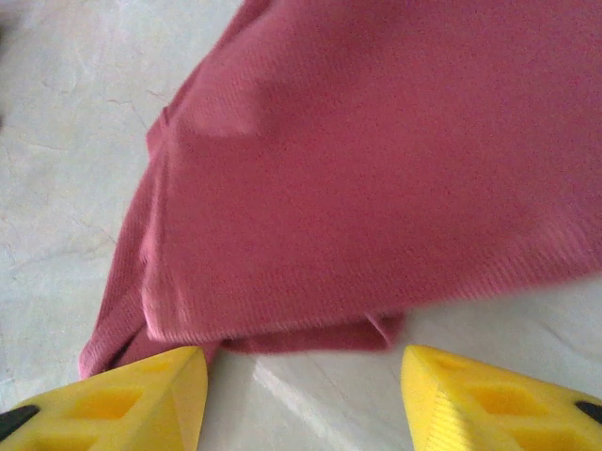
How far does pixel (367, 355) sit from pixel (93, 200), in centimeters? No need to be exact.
Around 21 centimeters.

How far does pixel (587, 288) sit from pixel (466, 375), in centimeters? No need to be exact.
Around 8 centimeters.

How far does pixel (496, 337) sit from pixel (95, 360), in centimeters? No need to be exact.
Around 17 centimeters.

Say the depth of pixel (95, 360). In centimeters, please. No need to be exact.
The depth is 17 centimeters.

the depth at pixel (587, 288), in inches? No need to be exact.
The camera is 5 inches from pixel (587, 288).

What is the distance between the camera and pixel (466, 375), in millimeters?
72 millimeters or so.

